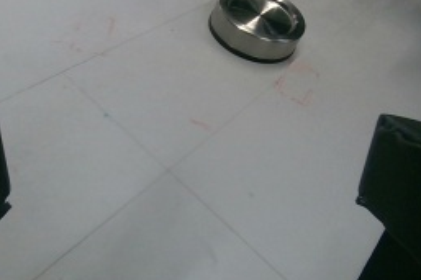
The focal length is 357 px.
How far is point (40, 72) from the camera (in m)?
0.216
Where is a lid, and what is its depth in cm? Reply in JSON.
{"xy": [256, 21], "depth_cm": 26.4}
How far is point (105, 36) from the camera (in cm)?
24.7
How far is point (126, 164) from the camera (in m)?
0.191
